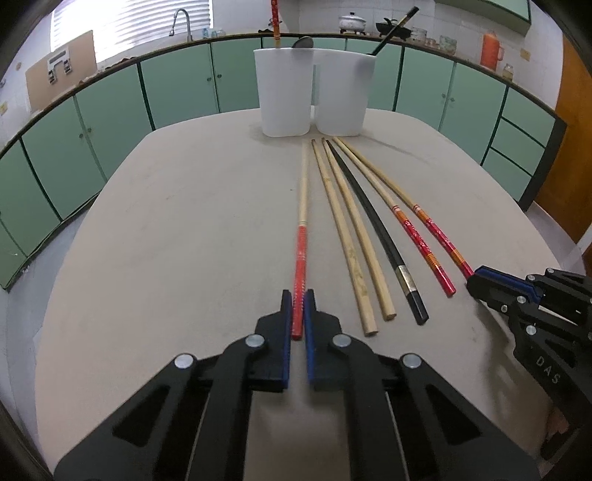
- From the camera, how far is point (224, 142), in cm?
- 27.3cm.
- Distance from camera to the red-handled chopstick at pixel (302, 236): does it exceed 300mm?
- No.
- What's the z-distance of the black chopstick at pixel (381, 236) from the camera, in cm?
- 15.7cm.
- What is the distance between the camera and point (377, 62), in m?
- 1.159m.
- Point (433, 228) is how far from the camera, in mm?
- 162mm.
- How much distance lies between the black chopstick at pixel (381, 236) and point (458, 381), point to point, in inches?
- 4.5in.
